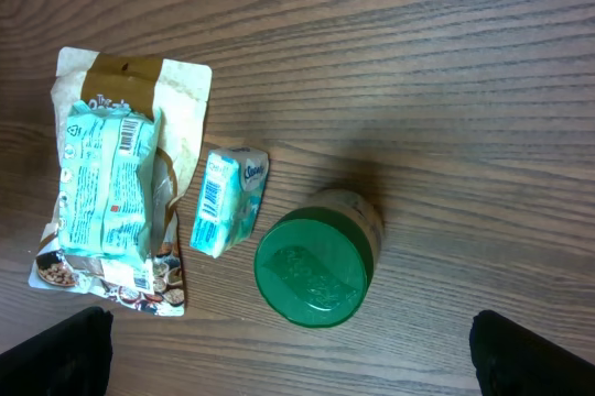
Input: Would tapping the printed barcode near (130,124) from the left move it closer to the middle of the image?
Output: yes
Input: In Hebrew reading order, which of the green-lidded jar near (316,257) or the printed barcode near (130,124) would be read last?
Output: the printed barcode
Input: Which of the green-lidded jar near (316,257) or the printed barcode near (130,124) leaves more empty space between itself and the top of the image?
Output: the green-lidded jar
